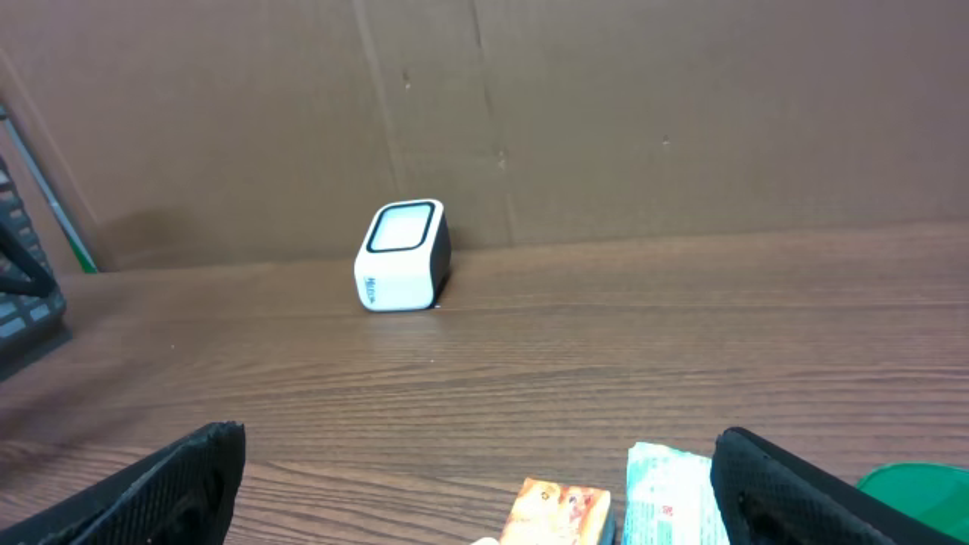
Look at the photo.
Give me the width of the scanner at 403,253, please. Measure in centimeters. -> 10.8 cm
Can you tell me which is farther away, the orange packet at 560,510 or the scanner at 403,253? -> the scanner
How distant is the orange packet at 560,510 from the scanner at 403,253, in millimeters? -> 335 mm
